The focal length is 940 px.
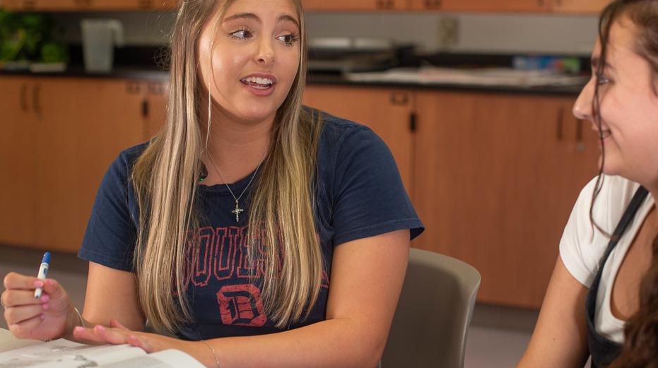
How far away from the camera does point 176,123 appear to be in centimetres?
159

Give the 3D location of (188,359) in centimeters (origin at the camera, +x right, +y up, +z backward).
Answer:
(-16, -20, -109)

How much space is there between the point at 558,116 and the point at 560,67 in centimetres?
59

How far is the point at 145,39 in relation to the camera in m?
4.66

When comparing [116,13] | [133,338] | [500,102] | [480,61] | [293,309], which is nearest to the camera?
[133,338]

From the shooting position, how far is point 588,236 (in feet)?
4.04

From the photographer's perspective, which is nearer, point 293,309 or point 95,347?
point 95,347

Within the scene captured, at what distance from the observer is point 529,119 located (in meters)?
3.31

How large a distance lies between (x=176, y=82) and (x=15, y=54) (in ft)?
10.1

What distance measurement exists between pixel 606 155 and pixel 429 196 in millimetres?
2410

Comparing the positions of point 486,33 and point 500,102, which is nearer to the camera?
point 500,102

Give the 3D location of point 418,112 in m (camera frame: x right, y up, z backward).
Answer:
(0.33, 0.26, -3.48)

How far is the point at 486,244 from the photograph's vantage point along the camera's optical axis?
344 centimetres

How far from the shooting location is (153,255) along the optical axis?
1.50 metres

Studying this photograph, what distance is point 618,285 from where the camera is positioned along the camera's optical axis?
1.19 meters

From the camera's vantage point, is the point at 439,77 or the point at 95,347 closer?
the point at 95,347

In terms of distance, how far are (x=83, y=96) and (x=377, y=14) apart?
133 centimetres

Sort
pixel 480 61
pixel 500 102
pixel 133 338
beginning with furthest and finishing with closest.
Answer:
pixel 480 61 > pixel 500 102 > pixel 133 338

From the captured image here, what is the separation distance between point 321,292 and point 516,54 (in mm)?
2649

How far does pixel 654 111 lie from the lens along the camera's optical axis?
1.04 meters

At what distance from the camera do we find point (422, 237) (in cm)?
354

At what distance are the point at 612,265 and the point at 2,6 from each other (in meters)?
4.01

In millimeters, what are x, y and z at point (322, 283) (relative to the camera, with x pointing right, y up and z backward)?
(-10, -158, -1494)
